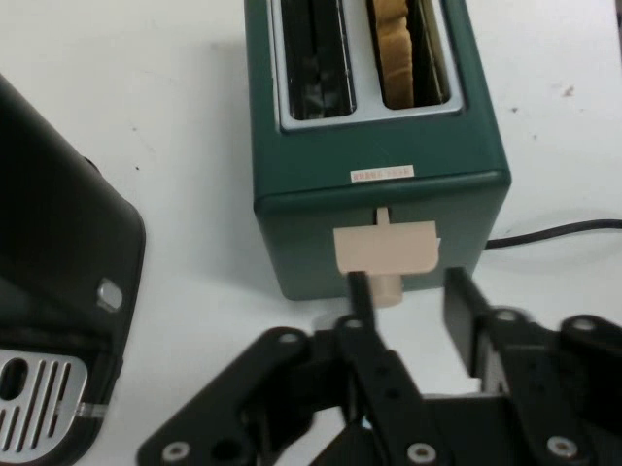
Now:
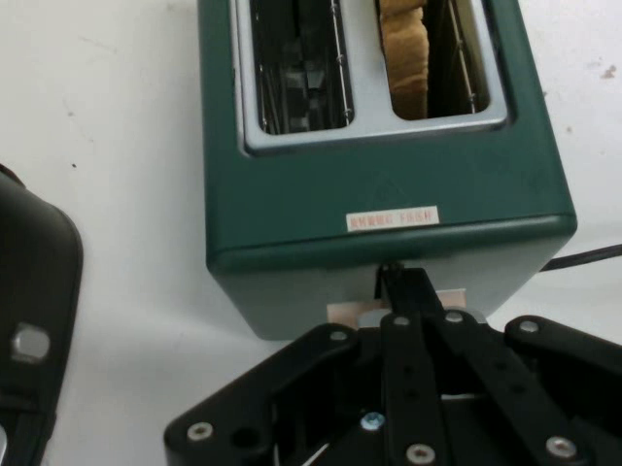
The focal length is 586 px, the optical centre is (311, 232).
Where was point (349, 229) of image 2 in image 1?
[352, 181]
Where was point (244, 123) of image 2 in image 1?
[279, 112]
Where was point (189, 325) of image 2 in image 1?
[228, 291]
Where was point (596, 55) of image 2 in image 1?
[557, 79]
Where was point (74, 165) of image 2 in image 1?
[137, 168]
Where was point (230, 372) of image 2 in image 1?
[262, 326]
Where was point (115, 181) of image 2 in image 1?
[169, 180]
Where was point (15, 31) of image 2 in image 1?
[88, 65]
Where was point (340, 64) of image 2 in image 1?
[347, 76]
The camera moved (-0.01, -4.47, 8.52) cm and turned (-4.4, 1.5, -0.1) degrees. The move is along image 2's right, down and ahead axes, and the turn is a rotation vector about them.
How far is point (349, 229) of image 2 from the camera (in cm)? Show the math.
In image 1: (352, 181)
Lens distortion: small
Corrected for the turn = (352, 181) rotated by (4.4, -1.5, 0.1) degrees = (337, 135)
Parallax in y = 135 - 229 = -94 px
Pixels from centre = 135 - 232 = -97 px
Depth = (focal length * move down - pixels from centre * move ahead) / parallax = (586 * (-4.47) - (-97) * 8.52) / (-94) = (-2619.42 - (-826.44)) / (-94) = -1792.98 / (-94) = 19.1 cm
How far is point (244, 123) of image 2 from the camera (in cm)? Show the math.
In image 1: (279, 112)
Lens distortion: small
Corrected for the turn = (279, 112) rotated by (4.4, -1.5, 0.1) degrees = (263, 64)
Parallax in y = 64 - 123 = -59 px
Pixels from centre = 64 - 232 = -168 px
Depth = (focal length * move down - pixels from centre * move ahead) / parallax = (586 * (-4.47) - (-168) * 8.52) / (-59) = (-2619.42 - (-1431.36)) / (-59) = -1188.06 / (-59) = 20.1 cm
